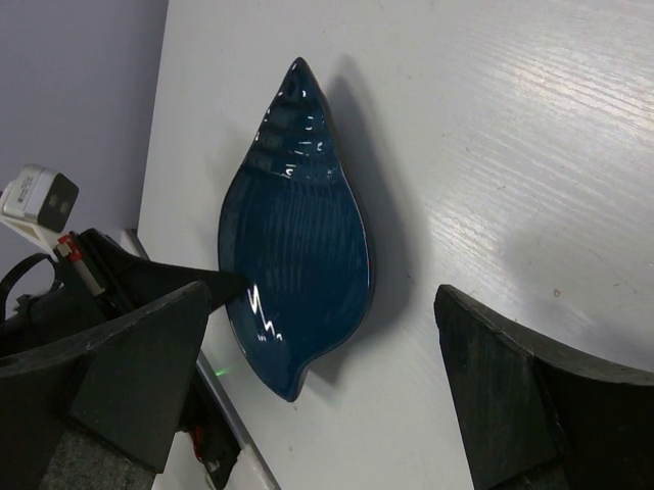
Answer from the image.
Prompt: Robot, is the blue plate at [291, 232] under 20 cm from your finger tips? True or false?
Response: True

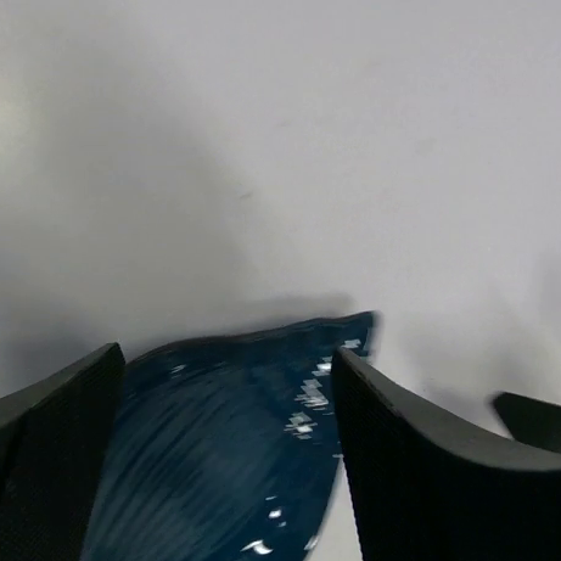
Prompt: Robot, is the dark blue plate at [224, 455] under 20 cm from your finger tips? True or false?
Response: True

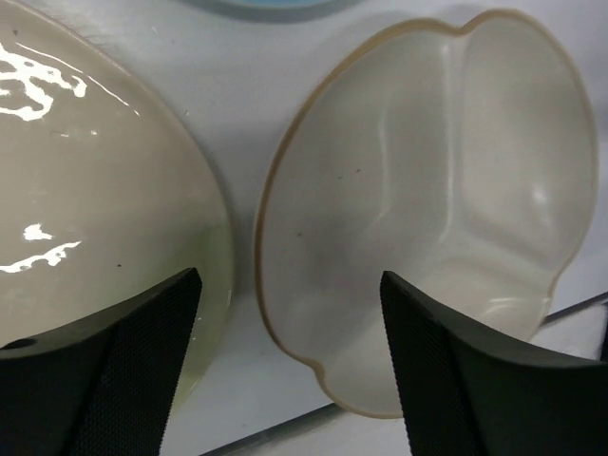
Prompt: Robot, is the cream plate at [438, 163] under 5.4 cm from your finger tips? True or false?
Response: False

